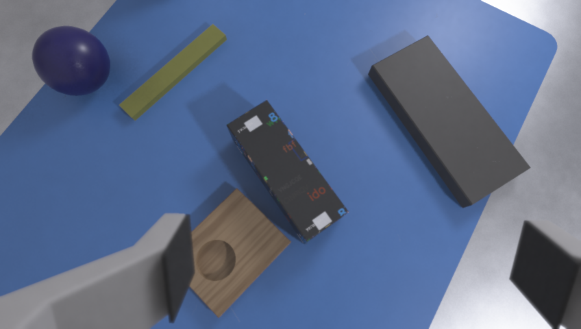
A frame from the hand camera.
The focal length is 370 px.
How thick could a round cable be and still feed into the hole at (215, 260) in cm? 2.6
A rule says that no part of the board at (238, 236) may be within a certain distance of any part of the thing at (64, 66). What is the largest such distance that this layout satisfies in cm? 12.3
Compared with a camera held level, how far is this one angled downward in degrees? 75
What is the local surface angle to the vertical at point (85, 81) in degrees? 11
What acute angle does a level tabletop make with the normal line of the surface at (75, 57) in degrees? 51
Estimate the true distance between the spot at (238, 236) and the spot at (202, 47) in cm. 14.8
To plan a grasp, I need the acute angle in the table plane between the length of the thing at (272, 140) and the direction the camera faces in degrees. 37
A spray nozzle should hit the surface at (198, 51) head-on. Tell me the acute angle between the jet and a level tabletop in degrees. 90
